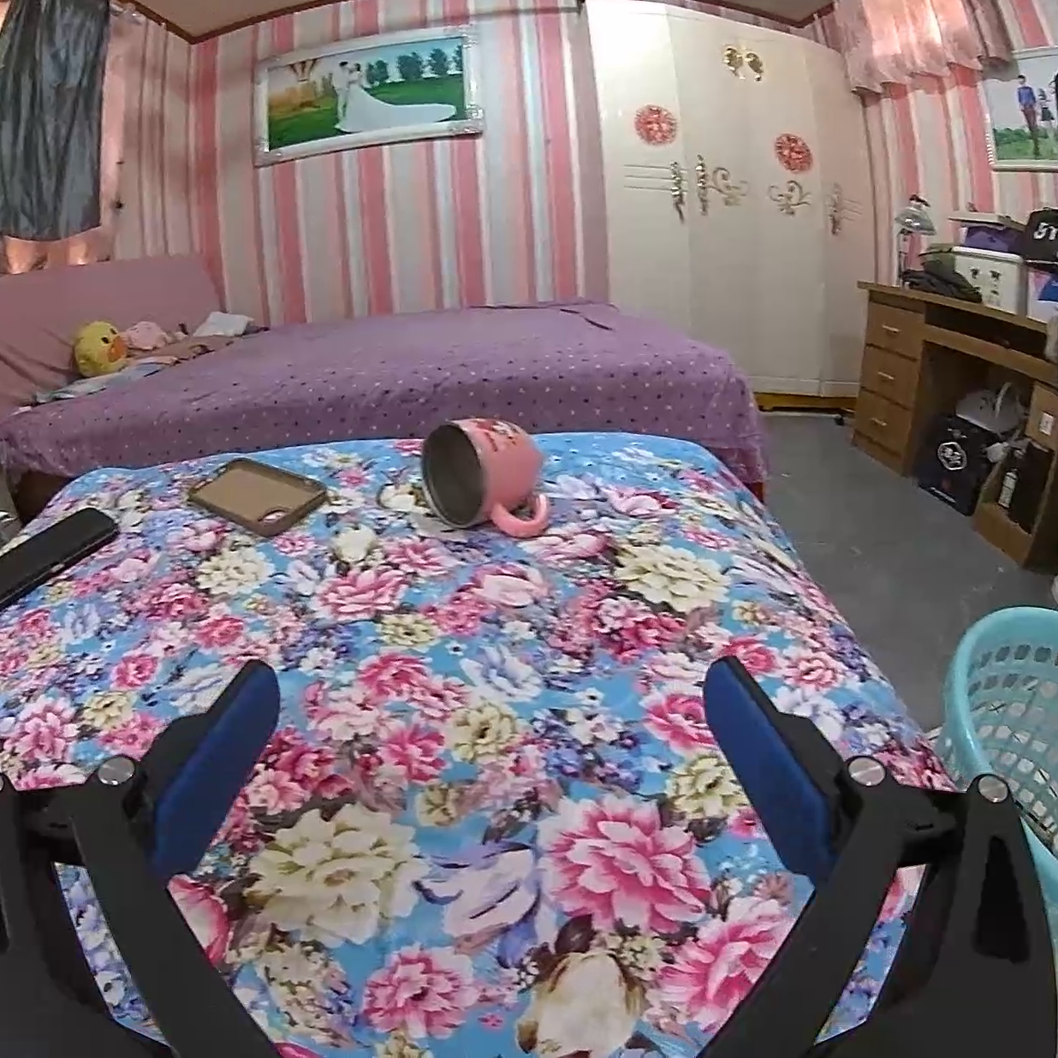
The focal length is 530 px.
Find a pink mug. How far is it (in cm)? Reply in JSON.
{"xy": [479, 468], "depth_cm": 36.0}
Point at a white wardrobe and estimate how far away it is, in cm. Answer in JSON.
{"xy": [732, 128], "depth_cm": 184.8}
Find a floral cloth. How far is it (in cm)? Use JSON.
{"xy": [494, 835], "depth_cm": 16.9}
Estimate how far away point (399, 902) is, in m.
0.142
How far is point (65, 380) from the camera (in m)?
1.483
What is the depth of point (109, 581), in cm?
33.2
